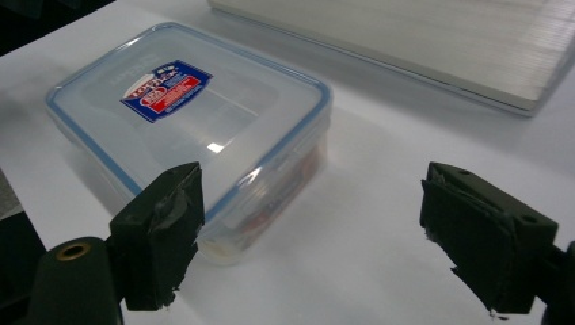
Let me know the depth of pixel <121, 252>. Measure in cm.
It's roughly 6.6 centimeters from the lens.
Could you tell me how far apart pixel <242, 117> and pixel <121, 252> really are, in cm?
They're about 11.5 centimeters apart.
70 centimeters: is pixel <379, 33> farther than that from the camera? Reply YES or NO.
NO
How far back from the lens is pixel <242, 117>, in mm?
Approximately 171 millimeters.
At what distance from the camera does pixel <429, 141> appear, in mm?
I'd estimate 225 millimeters.
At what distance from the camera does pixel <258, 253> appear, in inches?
About 7.6 inches.
